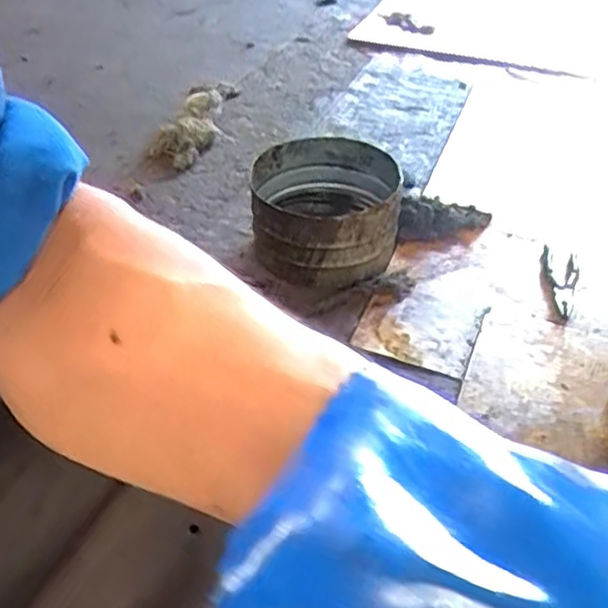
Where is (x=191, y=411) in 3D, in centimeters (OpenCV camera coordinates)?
(-3.6, 3.5, 20.6)

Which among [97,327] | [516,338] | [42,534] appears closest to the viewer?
[97,327]

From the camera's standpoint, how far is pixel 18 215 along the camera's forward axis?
245mm

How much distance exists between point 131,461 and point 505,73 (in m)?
1.03

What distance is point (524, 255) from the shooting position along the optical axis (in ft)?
3.16

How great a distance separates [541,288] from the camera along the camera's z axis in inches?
38.34

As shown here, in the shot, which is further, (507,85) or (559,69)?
(507,85)

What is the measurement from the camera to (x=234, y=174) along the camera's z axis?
114.3cm

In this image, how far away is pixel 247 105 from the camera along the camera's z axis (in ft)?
4.09

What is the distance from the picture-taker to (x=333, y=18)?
4.465 feet

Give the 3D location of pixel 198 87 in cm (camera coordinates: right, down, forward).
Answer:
(-20.5, -42.2, 124.4)

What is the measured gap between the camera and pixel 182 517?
0.29m

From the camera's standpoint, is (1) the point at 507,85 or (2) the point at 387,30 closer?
(1) the point at 507,85

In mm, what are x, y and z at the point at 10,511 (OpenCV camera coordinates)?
(-135, 95, 293)

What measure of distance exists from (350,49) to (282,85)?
151 millimetres

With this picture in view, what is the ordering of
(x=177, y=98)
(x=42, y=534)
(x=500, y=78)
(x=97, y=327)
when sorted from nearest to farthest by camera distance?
(x=97, y=327), (x=42, y=534), (x=500, y=78), (x=177, y=98)

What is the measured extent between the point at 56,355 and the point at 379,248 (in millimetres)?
753

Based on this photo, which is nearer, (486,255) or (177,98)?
(486,255)

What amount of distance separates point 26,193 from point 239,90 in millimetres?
1104

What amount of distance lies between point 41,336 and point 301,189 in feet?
2.83

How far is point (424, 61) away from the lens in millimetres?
1226

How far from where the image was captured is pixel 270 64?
1.33 m

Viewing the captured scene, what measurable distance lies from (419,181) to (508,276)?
24.1 cm
